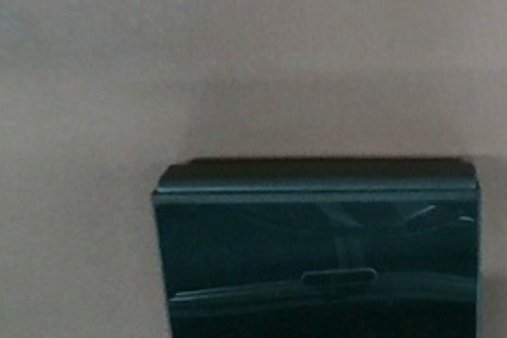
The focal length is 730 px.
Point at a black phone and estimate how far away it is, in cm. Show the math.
Position in the image: (315, 329)
Opposite edges: (171, 328), (478, 328)
Span in the image = 478 - 171 = 307 px
True span ≈ 6.8 cm
Distance from the camera = focal length · true span / span in the image = 730 · 6.8 / 307 = 16.2 cm
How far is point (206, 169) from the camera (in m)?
0.165
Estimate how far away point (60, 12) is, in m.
0.162
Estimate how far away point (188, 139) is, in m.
0.168
